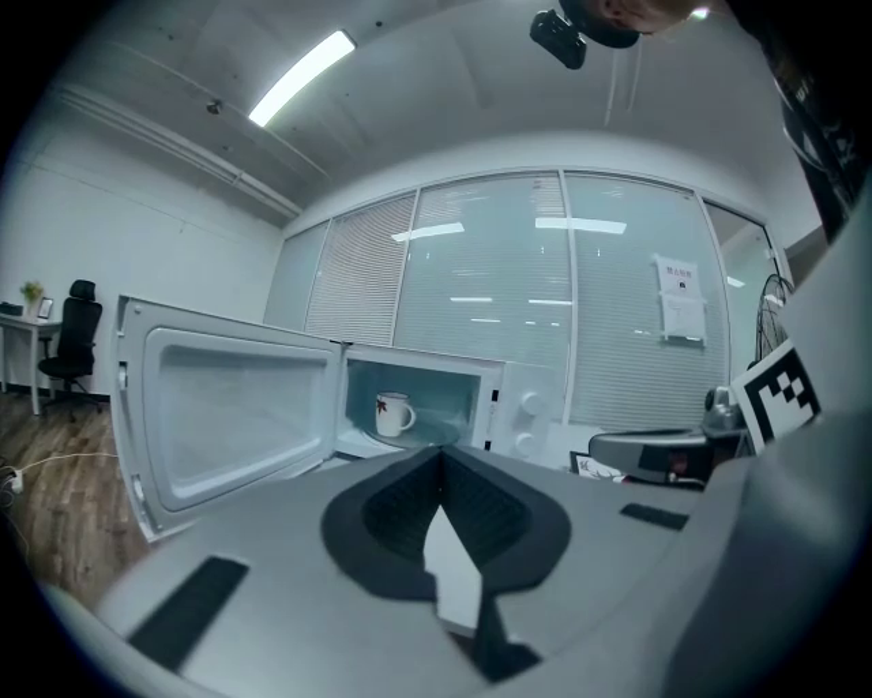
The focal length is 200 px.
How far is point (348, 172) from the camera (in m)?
1.97
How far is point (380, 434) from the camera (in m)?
0.45
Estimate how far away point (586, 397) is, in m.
0.89
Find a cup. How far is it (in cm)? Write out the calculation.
Location: (391, 405)
Edge pixels: (376, 415), (416, 415)
Span in pixels = 416 - 376 = 40 px
Real span ≈ 8.9 cm
Depth = focal length * real span / span in pixels = 200 * 8.9 / 40 = 44.5 cm
